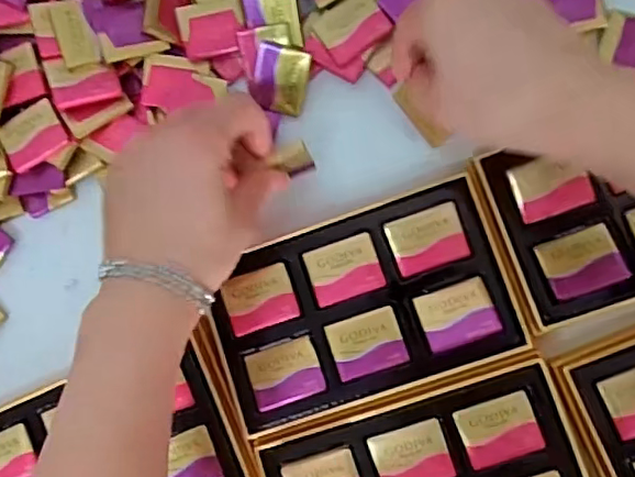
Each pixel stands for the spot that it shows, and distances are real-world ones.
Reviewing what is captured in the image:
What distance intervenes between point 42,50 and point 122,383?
228mm

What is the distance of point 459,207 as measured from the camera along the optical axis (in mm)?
350

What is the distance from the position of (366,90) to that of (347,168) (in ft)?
0.16

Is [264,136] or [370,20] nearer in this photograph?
[264,136]

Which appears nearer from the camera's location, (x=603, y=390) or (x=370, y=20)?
(x=603, y=390)

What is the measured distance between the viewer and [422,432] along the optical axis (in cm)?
34.1

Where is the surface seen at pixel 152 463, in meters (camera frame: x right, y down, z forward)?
(-0.068, 0.093, 0.264)

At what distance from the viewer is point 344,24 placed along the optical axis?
0.38 meters

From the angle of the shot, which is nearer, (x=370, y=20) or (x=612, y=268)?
(x=612, y=268)

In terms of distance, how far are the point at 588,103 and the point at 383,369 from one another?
0.580ft

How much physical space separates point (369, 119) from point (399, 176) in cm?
4.0

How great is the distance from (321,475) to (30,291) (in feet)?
0.74

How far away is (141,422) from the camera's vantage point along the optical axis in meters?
0.26

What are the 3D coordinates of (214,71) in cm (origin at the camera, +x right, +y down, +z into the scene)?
(-6.5, -10.5, 40.2)

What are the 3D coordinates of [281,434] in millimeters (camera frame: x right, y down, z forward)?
(-20, 108, 352)

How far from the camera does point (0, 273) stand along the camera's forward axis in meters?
0.42

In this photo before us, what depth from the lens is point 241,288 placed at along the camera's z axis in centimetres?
36.3

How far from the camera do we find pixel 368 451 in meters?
0.34

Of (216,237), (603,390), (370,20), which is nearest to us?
(216,237)

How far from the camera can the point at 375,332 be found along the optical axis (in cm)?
34.9

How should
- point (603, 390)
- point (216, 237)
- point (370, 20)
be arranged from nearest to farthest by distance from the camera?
1. point (216, 237)
2. point (603, 390)
3. point (370, 20)

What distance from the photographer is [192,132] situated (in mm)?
289

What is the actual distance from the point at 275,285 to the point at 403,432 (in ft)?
0.35
